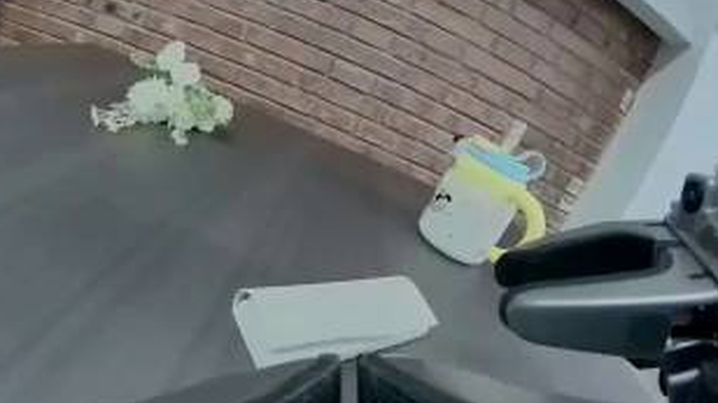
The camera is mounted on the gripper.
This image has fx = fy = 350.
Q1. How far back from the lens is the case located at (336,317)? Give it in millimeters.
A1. Around 241 millimeters.

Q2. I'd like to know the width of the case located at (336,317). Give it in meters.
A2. I'd say 0.053 meters.

